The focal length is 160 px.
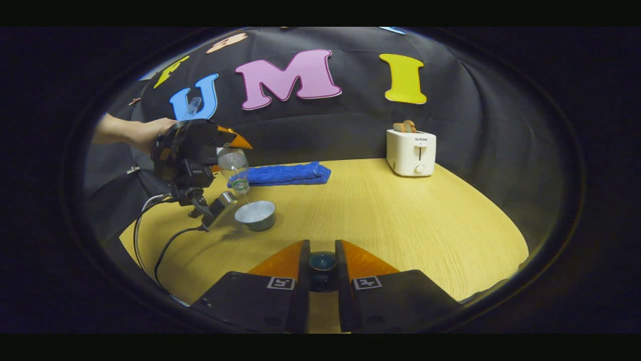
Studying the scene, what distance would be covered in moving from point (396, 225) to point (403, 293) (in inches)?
9.78

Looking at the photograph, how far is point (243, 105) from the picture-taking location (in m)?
0.51

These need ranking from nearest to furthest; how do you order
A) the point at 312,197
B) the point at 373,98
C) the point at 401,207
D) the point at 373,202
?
the point at 401,207
the point at 373,202
the point at 312,197
the point at 373,98

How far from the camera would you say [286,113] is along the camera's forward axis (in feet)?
1.78

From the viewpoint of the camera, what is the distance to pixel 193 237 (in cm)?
27.6

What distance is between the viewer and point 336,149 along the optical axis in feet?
2.11

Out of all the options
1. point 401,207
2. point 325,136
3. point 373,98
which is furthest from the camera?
point 325,136

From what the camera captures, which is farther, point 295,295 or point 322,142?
point 322,142

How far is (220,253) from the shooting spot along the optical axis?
235 mm

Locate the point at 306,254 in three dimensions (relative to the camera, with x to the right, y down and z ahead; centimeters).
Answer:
(-1.2, 6.2, 11.3)

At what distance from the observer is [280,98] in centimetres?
50.2

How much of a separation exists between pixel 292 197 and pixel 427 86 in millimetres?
699

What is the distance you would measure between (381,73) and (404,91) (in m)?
0.12

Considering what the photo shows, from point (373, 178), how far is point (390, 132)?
0.20 m

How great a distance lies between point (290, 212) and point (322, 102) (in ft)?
1.48

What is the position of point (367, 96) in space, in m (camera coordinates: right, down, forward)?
(0.171, -0.370, 0.490)

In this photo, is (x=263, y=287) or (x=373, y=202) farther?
(x=373, y=202)

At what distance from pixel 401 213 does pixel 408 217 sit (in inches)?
0.85

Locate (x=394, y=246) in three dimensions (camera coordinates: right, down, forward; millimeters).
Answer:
(120, 115, 226)

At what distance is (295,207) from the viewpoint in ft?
1.26

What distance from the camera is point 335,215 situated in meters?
0.34

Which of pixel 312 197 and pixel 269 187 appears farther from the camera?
pixel 269 187

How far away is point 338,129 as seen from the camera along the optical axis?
587 millimetres
